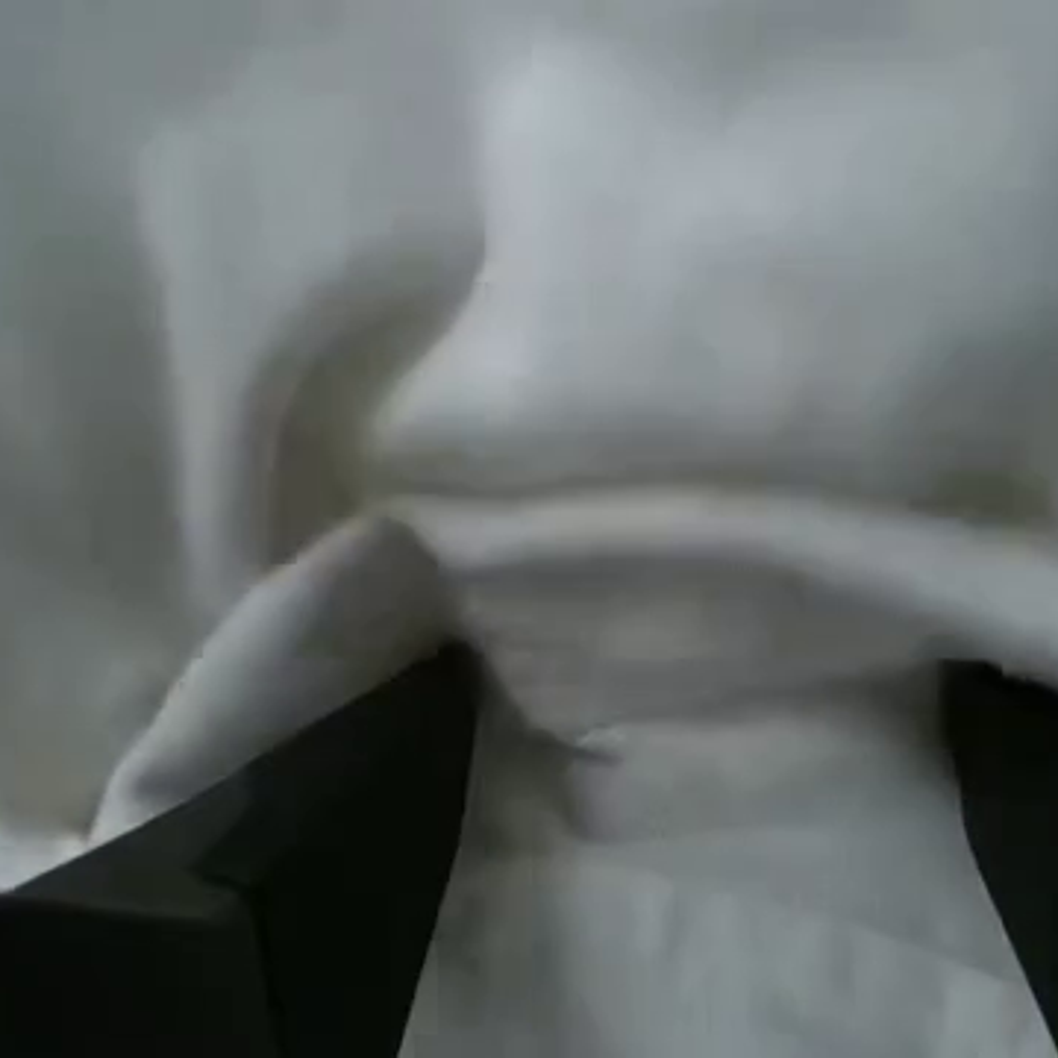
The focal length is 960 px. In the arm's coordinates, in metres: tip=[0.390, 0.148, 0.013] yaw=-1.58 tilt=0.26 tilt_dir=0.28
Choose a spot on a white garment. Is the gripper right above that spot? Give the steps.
White garment: at (818, 342)
Going straight down, the gripper lands at: (721, 703)
Error right in the picture: about 0.009 m
Error up in the picture: about 0.039 m
Picture right, in the arm's axes = (cos(yaw), sin(yaw)) = (cos(-1.58), sin(-1.58)) = (-0.009, -1.000)
Picture up, in the arm's axes = (-sin(yaw), cos(yaw)) = (1.000, -0.009)
Move = error right * picture right + error up * picture up = 0.009 * (-0.009, -1.000) + 0.039 * (1.000, -0.009) = (0.039, -0.009) m
New position = tip + move = (0.390, 0.148) + (0.039, -0.009) = (0.429, 0.139) m
Length of the move = sqrt(0.039^2 + (-0.009)^2) = 0.040 m
Lined up (within 0.02 m)? 0.040 >= 0.02, so no
